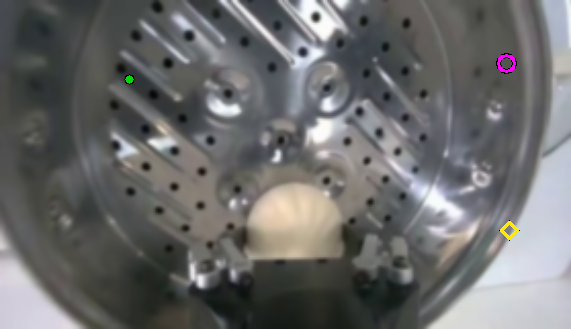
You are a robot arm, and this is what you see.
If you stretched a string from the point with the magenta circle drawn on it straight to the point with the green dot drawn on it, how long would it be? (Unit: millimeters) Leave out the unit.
241
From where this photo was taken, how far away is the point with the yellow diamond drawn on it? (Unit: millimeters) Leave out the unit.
191
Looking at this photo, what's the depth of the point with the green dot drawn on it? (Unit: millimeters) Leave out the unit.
195
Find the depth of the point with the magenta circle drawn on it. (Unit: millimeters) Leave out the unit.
182
